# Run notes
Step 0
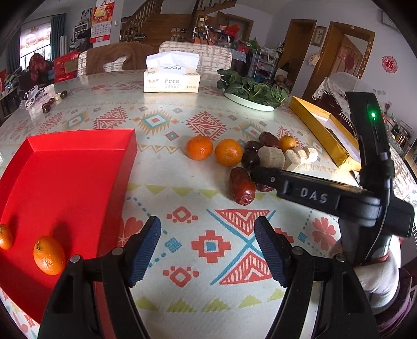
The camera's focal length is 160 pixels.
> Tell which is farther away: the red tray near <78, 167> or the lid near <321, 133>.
The lid.
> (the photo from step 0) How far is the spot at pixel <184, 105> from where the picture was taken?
31.5 centimeters.
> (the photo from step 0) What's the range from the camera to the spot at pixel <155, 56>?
30.1 centimeters.
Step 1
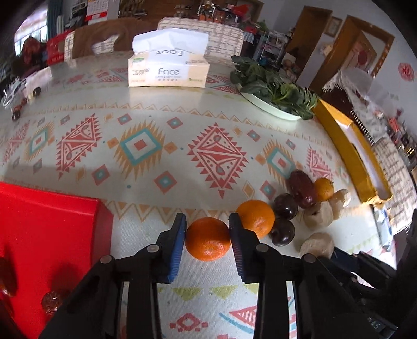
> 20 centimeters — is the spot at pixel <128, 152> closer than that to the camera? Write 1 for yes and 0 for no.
1
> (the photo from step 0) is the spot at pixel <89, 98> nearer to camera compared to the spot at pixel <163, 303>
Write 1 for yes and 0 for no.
0
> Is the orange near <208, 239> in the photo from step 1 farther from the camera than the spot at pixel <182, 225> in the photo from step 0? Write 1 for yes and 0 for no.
0
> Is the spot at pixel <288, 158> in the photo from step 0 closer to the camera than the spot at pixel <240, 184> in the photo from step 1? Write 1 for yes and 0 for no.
0
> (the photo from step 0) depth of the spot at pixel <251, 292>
11.5 centimeters.
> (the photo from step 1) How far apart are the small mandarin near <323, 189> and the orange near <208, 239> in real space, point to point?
16.4 centimeters.
